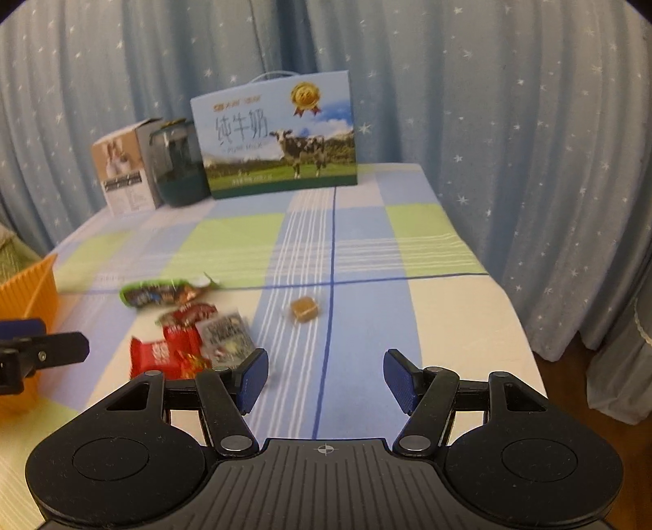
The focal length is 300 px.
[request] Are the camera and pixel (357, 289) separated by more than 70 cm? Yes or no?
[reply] no
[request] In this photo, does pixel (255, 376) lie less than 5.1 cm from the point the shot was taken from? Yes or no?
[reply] no
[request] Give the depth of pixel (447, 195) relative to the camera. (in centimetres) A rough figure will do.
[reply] 71
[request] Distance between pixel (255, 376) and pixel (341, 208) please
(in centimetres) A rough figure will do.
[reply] 37
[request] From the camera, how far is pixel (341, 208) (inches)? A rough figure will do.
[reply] 18
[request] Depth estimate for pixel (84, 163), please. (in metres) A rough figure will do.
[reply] 0.71
